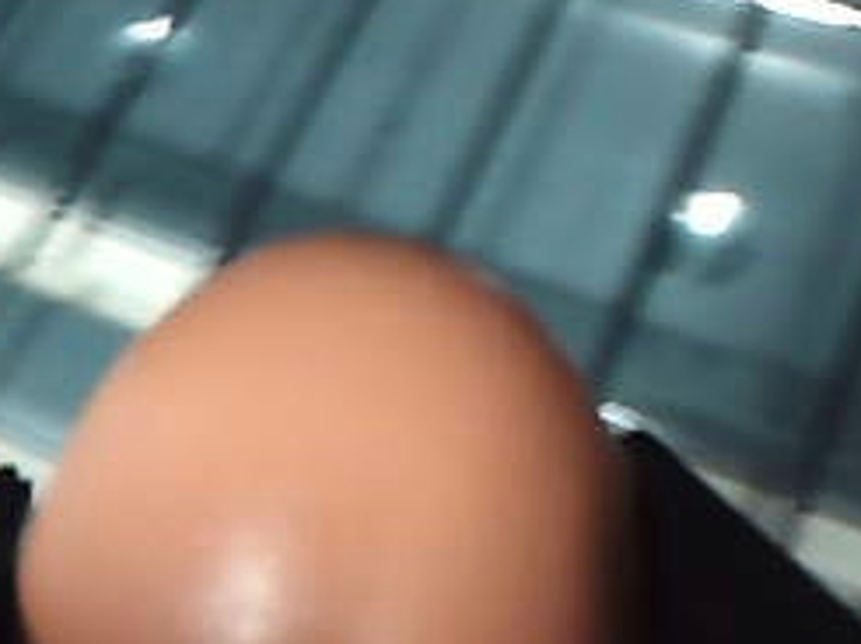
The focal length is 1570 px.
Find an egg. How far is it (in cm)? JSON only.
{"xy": [323, 579], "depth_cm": 9.2}
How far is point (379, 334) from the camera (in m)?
0.102
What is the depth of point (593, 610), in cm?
9.6
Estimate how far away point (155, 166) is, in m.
0.266
